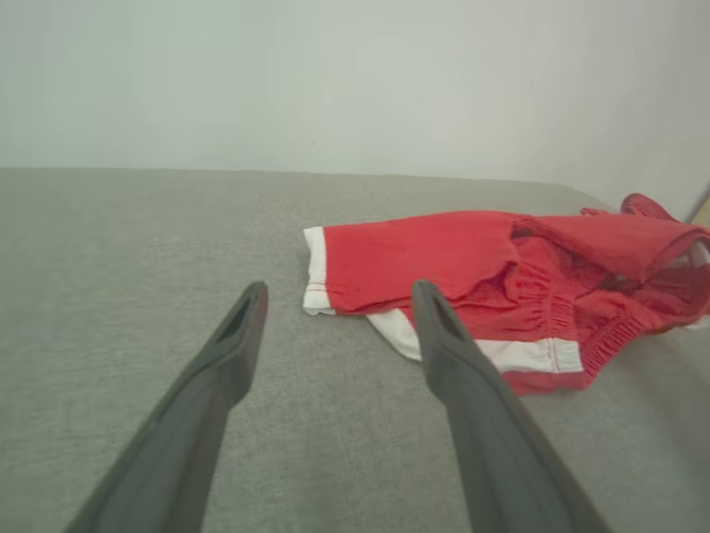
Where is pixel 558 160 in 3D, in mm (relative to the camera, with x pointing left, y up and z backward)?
(-477, 249, -862)

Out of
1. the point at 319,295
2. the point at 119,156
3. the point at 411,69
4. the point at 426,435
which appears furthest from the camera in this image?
the point at 411,69

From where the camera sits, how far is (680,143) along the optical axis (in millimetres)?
996

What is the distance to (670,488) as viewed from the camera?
0.199 meters

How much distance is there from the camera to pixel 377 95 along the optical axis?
628 mm

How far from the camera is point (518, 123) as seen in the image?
30.19 inches

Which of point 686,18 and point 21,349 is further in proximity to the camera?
point 686,18

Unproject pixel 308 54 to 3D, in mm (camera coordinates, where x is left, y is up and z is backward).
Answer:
(71, 326, -556)

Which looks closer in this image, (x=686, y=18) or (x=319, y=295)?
(x=319, y=295)

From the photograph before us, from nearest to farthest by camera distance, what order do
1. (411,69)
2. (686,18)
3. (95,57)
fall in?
(95,57) → (411,69) → (686,18)

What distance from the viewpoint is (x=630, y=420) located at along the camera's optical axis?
0.225 metres

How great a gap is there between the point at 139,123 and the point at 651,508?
2.234 feet

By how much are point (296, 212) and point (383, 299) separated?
147 mm

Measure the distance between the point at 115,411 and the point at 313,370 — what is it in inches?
3.92

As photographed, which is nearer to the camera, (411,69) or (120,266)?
(120,266)

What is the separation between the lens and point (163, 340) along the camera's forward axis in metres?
0.193

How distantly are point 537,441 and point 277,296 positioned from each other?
0.194 metres

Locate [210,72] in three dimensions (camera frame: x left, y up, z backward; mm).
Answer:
(211, 285, -520)

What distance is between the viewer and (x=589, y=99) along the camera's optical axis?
799mm

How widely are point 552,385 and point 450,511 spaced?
0.335ft

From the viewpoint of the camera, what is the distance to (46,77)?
1.476ft

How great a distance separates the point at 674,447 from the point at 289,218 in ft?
1.053

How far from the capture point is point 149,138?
53.5 cm
